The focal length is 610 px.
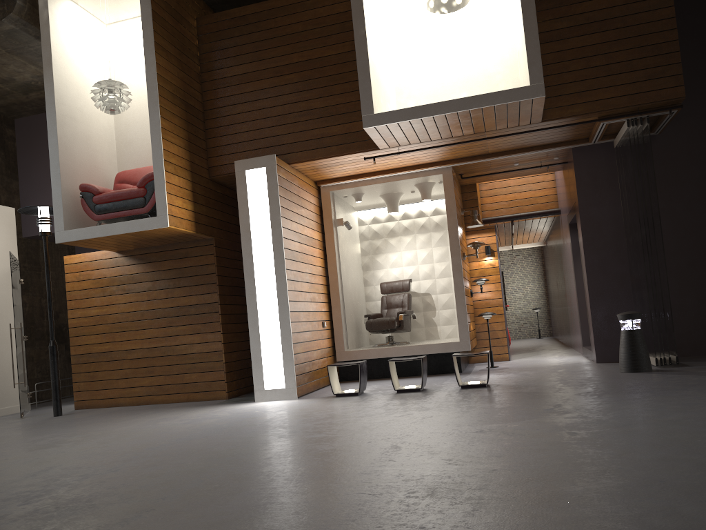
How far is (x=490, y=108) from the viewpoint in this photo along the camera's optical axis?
6.69 meters

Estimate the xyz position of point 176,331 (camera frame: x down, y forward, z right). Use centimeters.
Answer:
(50, 854, -246)

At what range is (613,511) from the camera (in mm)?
2434

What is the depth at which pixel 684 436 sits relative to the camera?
3.60m

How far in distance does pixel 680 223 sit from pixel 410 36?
4.51 metres

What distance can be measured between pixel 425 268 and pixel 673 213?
393 centimetres

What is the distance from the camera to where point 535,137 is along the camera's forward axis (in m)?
8.01

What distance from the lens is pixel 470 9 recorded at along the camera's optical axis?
8406mm

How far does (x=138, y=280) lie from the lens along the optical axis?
8.72 m

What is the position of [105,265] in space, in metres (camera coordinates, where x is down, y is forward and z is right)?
(-0.44, 8.86, -3.60)

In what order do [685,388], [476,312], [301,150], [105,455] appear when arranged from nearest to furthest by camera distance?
[105,455] → [685,388] → [301,150] → [476,312]

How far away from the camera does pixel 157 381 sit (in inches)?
338

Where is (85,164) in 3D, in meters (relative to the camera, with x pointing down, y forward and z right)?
(-1.76, 8.20, -3.60)

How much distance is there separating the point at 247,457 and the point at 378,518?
5.96ft

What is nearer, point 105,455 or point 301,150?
point 105,455

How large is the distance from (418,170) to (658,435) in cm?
592

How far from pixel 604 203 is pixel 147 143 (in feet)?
21.3

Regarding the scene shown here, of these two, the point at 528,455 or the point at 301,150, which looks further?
the point at 301,150

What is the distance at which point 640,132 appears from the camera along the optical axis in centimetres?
736

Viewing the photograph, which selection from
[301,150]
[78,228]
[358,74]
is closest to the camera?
[358,74]

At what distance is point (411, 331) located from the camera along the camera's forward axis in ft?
35.0

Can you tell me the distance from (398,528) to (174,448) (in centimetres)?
290

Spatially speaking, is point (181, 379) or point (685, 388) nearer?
point (685, 388)
